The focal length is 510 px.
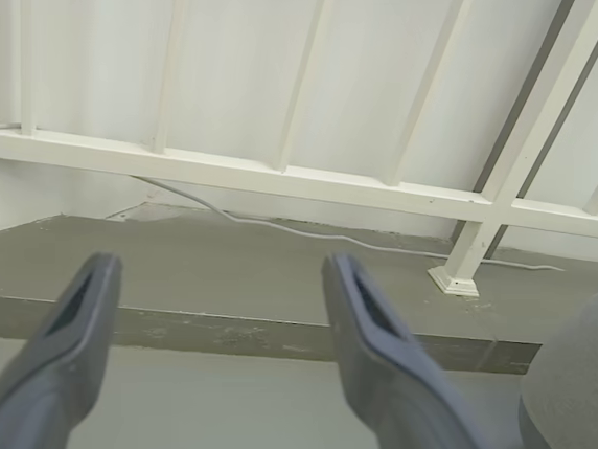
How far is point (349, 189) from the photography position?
827 millimetres

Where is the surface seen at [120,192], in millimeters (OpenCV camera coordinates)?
(-335, -63, 922)

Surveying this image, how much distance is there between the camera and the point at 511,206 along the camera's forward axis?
0.93m

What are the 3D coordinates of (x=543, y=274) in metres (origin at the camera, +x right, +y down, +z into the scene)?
(0.500, 0.105, 1.158)

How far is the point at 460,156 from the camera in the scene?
1.15 m

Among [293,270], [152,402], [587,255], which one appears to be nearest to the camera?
[152,402]

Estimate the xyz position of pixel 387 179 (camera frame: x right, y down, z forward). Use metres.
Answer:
(0.137, -0.072, 0.859)

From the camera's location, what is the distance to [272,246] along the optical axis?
95.3cm

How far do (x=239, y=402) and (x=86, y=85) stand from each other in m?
0.55

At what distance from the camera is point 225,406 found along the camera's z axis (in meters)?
0.69

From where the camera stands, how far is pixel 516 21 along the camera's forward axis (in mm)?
1023

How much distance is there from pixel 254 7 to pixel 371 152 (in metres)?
0.38

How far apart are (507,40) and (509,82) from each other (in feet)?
0.28

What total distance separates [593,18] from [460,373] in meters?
0.56

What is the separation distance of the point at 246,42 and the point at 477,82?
0.46 m

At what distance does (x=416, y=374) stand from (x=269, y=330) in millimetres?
702

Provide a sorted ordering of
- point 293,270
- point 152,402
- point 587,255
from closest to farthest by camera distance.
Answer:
point 152,402 < point 293,270 < point 587,255

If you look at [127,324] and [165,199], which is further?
[165,199]

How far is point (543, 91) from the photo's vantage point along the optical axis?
86.0cm

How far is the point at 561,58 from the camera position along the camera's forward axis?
831mm

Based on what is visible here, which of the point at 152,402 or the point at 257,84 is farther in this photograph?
the point at 257,84

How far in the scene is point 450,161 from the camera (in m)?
1.15

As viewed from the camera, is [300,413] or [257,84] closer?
[300,413]
